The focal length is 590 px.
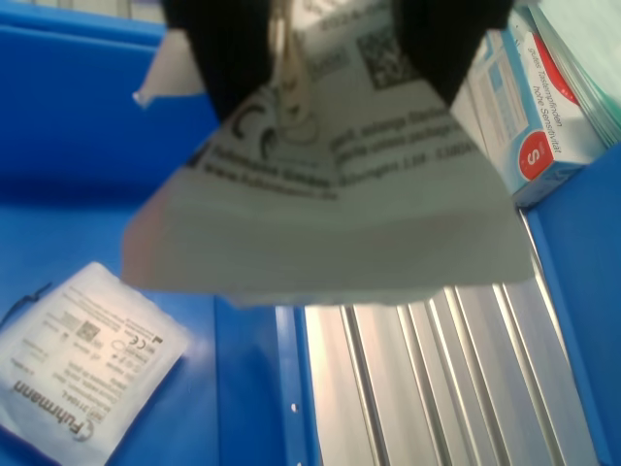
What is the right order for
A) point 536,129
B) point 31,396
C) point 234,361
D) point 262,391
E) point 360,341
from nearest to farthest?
1. point 262,391
2. point 31,396
3. point 234,361
4. point 360,341
5. point 536,129

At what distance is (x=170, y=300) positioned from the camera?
0.343 metres

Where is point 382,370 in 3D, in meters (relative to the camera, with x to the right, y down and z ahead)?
(0.045, 0.090, 0.370)

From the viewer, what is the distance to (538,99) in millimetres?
452

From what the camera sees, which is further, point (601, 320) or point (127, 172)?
point (601, 320)

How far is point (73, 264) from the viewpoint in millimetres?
334

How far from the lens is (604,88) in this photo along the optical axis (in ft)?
1.506

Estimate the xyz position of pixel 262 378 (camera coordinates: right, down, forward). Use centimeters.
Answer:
(-2.0, 6.3, 24.7)

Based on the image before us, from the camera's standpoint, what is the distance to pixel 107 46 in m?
0.269

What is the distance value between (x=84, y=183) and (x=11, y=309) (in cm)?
8.4

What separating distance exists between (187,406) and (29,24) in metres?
0.202

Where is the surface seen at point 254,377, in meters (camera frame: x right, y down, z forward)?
(-0.025, 0.066, 0.260)

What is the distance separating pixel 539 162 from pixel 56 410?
0.355 m

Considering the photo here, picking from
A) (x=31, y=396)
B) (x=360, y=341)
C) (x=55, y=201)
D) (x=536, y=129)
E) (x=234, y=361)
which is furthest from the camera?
(x=536, y=129)

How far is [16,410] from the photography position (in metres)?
0.266

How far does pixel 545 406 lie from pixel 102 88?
33.7 cm

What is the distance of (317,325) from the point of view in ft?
1.209

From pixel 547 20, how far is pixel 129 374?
41.1 centimetres

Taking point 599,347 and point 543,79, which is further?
point 543,79

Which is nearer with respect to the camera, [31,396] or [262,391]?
[262,391]

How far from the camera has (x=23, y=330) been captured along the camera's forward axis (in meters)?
0.284

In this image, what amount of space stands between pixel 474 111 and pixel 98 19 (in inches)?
13.28

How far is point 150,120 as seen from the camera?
314 millimetres
